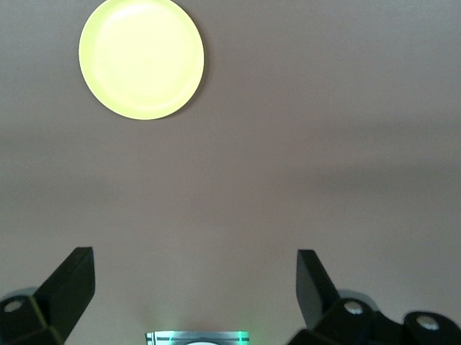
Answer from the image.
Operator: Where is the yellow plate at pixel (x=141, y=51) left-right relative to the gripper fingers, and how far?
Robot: left by 106 mm
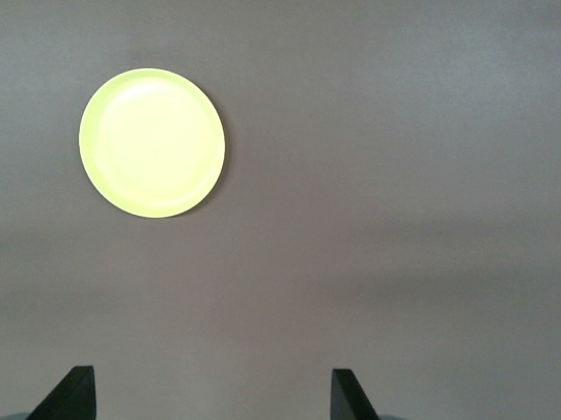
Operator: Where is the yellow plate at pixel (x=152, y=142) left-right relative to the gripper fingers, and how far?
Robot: left by 104 mm
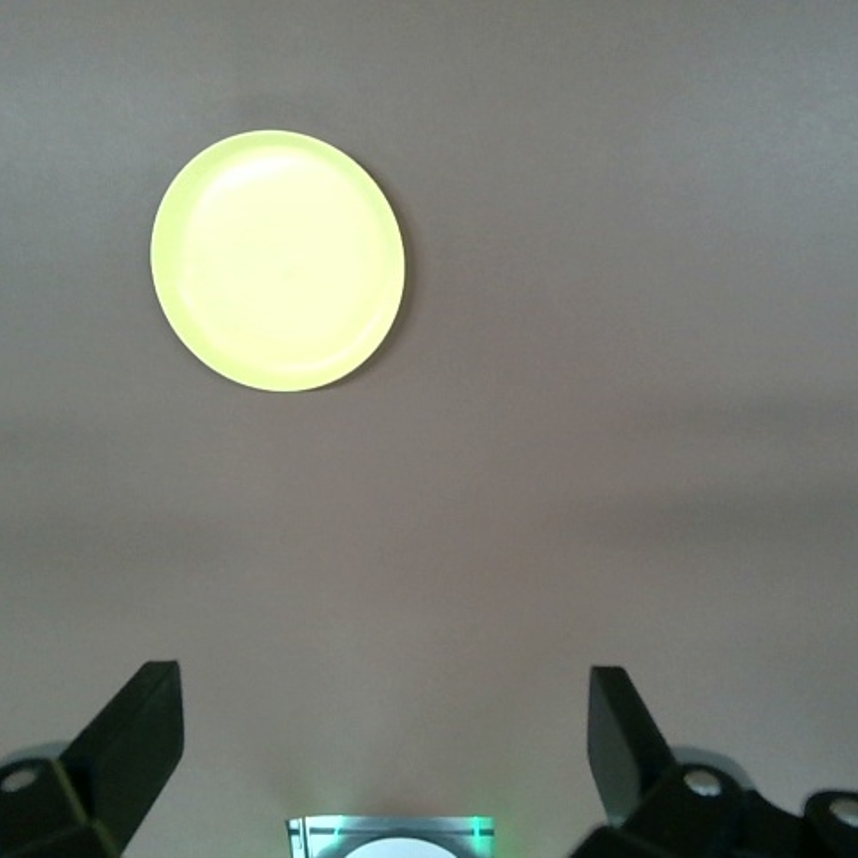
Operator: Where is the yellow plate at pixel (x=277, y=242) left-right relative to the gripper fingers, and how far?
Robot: left by 105 mm
